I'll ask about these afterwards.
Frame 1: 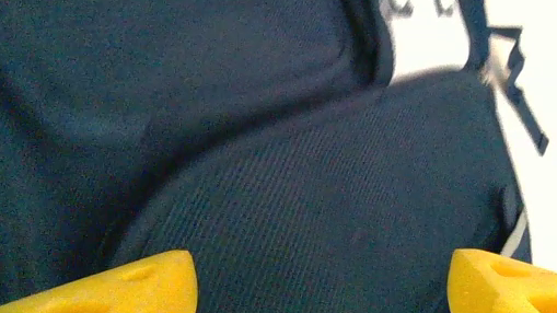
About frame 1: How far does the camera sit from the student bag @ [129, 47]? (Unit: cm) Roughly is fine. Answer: Around 12 centimeters.
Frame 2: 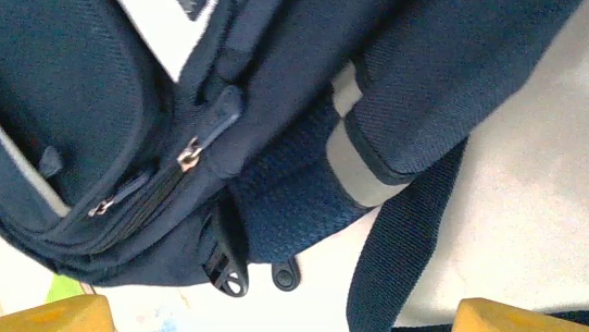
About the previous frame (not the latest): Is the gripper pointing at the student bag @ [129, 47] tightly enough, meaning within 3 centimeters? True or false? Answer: False.
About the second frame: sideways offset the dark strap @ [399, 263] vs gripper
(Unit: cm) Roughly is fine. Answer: Right by 4 centimeters.
